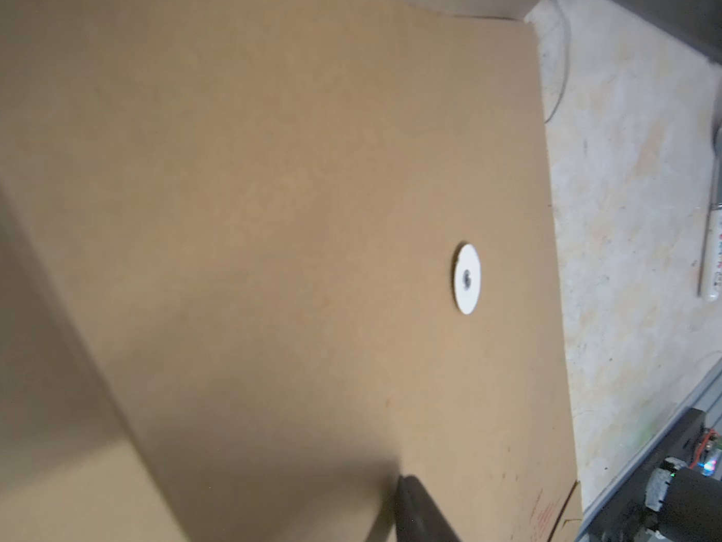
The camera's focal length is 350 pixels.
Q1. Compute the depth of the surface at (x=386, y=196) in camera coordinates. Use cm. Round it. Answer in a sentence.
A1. It's about 9 centimetres away.

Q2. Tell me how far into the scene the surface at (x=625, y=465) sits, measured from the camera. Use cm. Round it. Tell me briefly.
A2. Around 33 centimetres.

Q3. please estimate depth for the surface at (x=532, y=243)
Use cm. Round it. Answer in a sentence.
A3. I'd estimate 19 centimetres.

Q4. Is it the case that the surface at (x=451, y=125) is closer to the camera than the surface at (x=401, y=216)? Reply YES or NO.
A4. NO

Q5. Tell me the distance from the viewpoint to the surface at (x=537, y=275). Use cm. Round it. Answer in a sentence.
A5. Its depth is about 19 centimetres.

